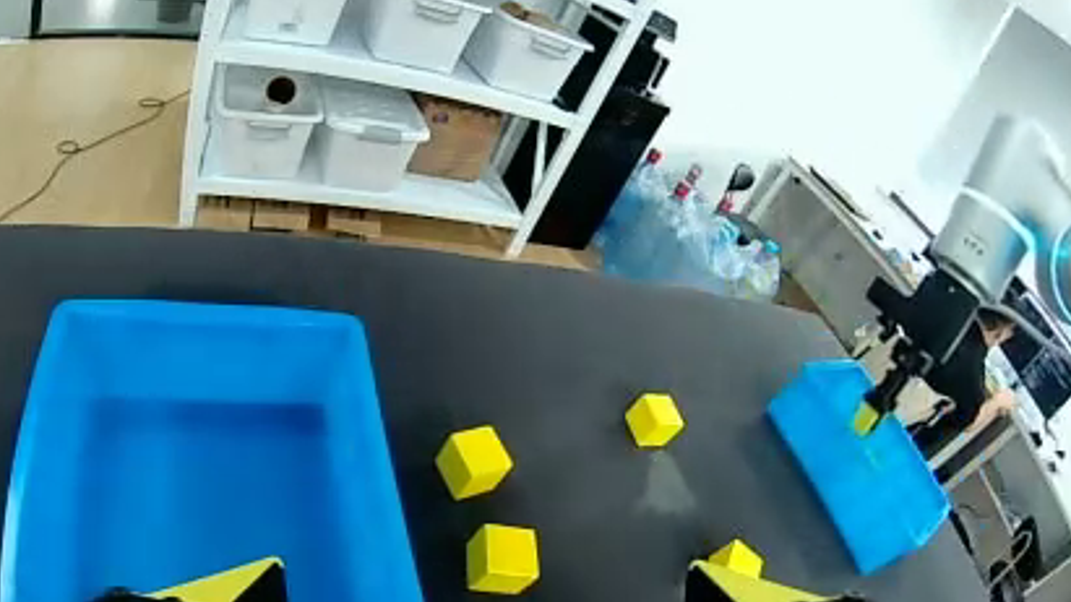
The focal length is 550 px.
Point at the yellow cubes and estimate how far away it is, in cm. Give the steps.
Location: (504, 556)
Opposite edges: (467, 560), (538, 560)
Size in pixels = 538 - 467 = 71 px
Actual size ≈ 3.8 cm
Distance from the camera = focal length · actual size / size in pixels = 550 · 3.8 / 71 = 29.4 cm
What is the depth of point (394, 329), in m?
0.401
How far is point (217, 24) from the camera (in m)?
1.003
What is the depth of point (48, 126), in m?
1.358
